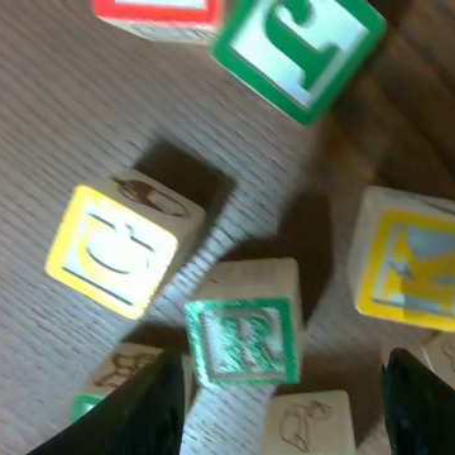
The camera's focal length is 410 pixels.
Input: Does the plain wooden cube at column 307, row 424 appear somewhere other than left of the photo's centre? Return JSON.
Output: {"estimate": "yes"}
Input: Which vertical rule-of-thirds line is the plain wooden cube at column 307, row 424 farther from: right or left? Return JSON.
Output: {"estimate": "left"}
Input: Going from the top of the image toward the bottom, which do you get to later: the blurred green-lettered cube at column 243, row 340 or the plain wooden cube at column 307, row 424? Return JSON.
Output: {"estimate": "the plain wooden cube"}
